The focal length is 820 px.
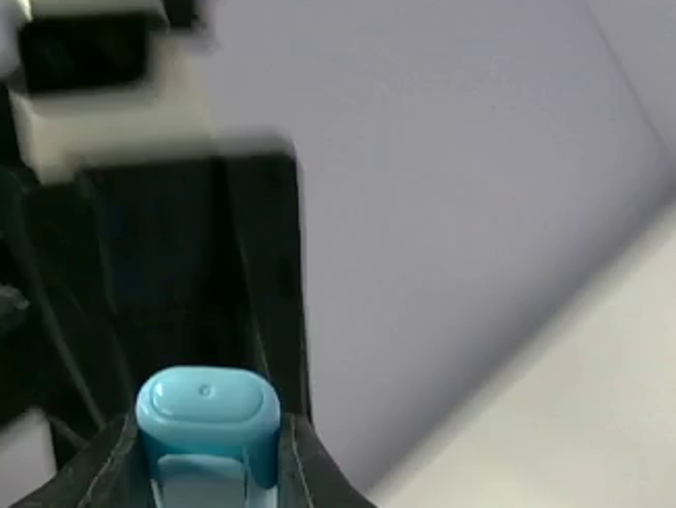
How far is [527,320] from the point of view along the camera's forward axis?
930 mm

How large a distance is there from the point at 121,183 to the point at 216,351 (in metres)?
0.056

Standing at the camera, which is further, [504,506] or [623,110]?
[623,110]

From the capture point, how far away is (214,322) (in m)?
0.237

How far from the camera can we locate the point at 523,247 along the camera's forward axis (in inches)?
36.13

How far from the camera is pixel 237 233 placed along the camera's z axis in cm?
23.3

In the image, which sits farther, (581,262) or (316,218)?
(581,262)

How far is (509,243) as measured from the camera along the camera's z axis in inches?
35.81

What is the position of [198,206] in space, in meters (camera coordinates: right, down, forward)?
(-0.040, -0.013, 0.233)

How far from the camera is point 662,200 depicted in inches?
38.83

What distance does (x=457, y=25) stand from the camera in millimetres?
858

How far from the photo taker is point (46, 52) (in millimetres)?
230

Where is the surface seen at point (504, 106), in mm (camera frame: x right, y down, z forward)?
(171, -151, 891)

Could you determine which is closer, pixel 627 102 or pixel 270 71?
pixel 270 71

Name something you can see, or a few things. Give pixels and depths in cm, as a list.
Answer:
- light blue plastic tube (208, 465): 13.1 cm

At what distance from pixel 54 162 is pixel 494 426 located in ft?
2.091

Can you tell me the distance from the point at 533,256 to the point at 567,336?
11.6 cm

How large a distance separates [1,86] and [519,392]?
0.636m
